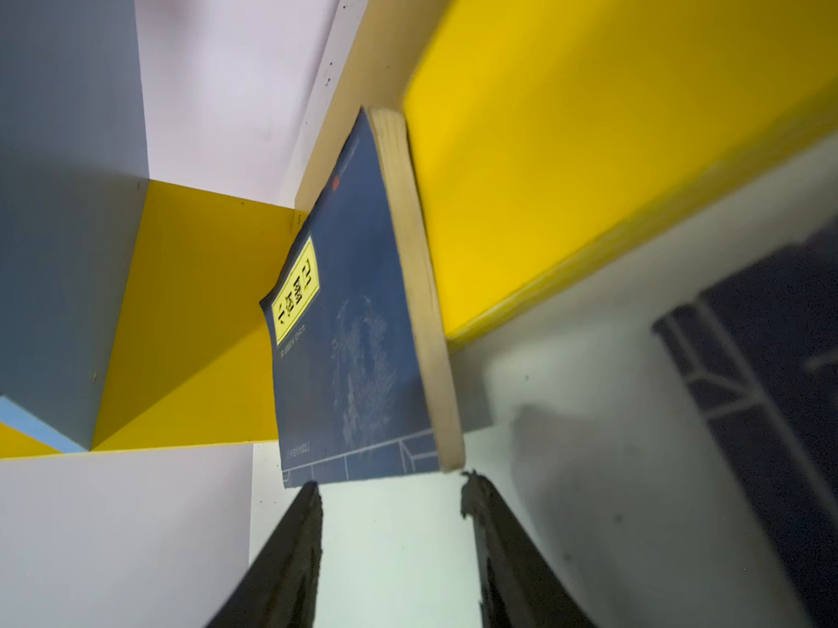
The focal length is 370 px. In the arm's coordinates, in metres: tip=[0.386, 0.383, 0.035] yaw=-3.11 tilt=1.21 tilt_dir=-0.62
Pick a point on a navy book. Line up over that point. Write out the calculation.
Navy book: pixel (367, 419)
Spot straight below the gripper: (487, 484)
Gap right in the picture ≈ -0.045 m
Gap up in the picture ≈ 0.010 m
Picture right, in the arm's axes = (cos(yaw), sin(yaw)) = (cos(-3.11), sin(-3.11)) = (-1.000, -0.032)
Picture up, in the arm's axes = (-sin(yaw), cos(yaw)) = (0.032, -1.000)
Move = gap right × picture right + gap up × picture up = -0.045 × (-1.000, -0.032) + 0.010 × (0.032, -1.000) = (0.045, -0.009) m
New position = tip + move = (0.386, 0.383) + (0.045, -0.009) = (0.431, 0.374) m
Distance to move = √(0.045² + (-0.009)²) = 0.046 m
Lined up before the move (within 0.02 m)? 0.046 ≥ 0.02, so no
